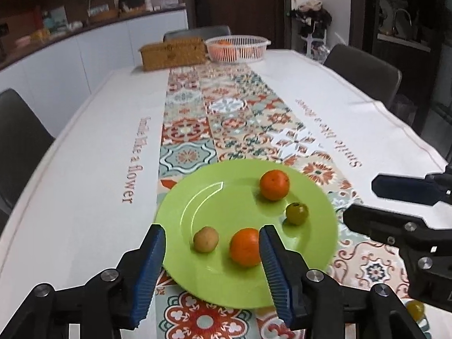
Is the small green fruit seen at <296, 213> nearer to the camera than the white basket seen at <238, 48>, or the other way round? The small green fruit
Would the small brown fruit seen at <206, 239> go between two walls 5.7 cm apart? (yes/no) Yes
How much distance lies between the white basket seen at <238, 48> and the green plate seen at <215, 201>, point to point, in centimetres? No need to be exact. About 70 cm
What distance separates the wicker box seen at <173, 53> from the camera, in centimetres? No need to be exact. About 85 cm
